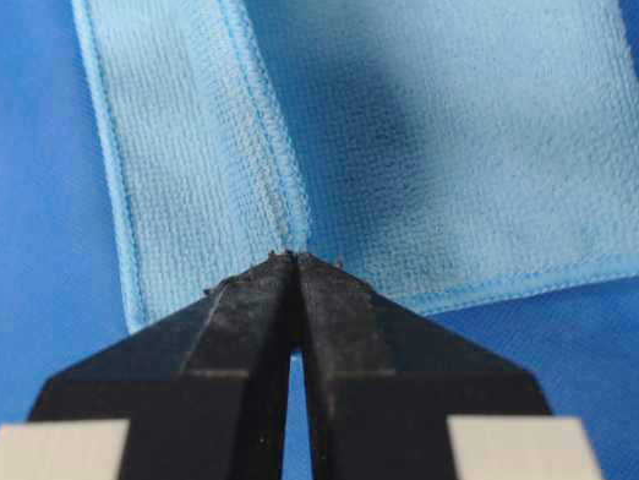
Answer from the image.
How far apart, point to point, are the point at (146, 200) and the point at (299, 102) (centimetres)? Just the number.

4.4

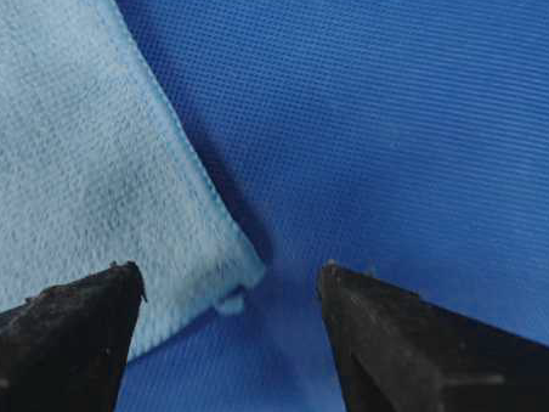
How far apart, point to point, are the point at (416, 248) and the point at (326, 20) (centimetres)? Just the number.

6.0

